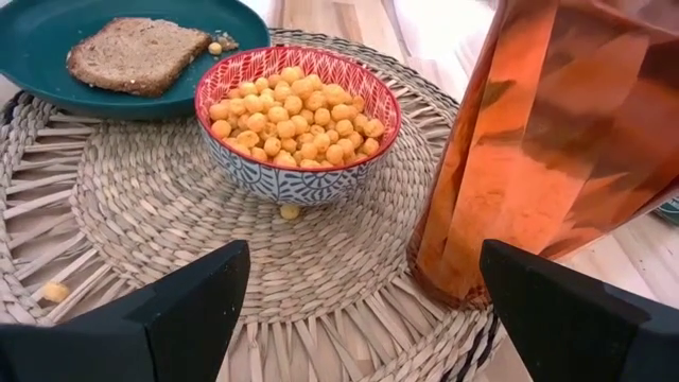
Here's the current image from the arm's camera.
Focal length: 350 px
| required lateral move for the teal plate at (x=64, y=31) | left |
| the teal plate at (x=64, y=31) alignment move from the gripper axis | 235 millimeters to the left; 83 millimeters up |
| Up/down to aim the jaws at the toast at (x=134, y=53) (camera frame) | up |
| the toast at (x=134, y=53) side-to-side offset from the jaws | 175 millimeters to the left |
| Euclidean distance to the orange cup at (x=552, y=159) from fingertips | 69 millimeters |
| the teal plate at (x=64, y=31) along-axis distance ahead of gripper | 212 millimeters |
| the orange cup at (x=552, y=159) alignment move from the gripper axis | 62 millimeters to the right; 26 millimeters up |
